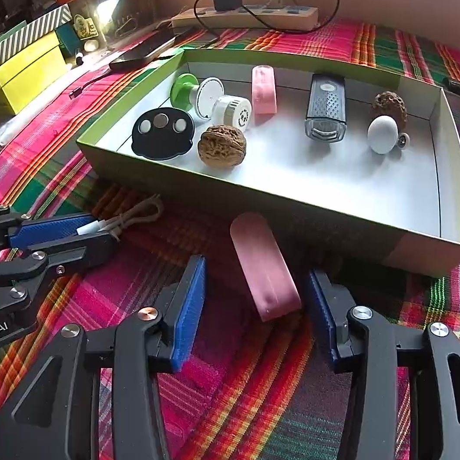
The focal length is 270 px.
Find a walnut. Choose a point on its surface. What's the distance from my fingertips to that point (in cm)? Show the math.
Where the fingertips would meet: pixel (253, 268), depth ≈ 12.9 cm
Walnut: pixel (223, 143), depth ≈ 15.7 cm
Ahead = object depth - fingertip depth = 15.7 - 12.9 = 2.8 cm
Right of the fingertips ≈ -1.8 cm
Down from the fingertips ≈ -6.7 cm
Distance = sqrt(ahead^2 + right^2 + down^2) = sqrt(2.8^2 + (-1.8)^2 + (-6.7)^2) = 7.5 cm
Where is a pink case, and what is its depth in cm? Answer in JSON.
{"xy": [271, 284], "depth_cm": 10.3}
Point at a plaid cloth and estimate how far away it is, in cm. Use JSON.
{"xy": [254, 397], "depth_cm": 9.2}
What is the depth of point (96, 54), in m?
0.422
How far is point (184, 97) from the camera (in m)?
0.198
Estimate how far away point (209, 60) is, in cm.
23.4
